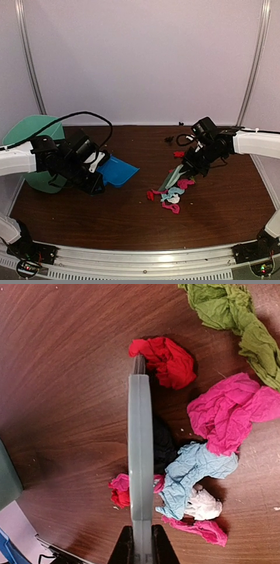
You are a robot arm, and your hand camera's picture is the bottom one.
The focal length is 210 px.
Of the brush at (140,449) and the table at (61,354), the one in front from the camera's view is the brush.
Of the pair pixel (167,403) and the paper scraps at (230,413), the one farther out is pixel (167,403).
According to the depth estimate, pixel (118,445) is 22.0 cm from the camera.
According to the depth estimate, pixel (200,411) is 14.7 cm from the camera.
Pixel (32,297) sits 20.8 cm from the camera.
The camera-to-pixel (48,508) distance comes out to 42.5 cm.
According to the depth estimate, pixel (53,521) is 45.4 cm from the camera.
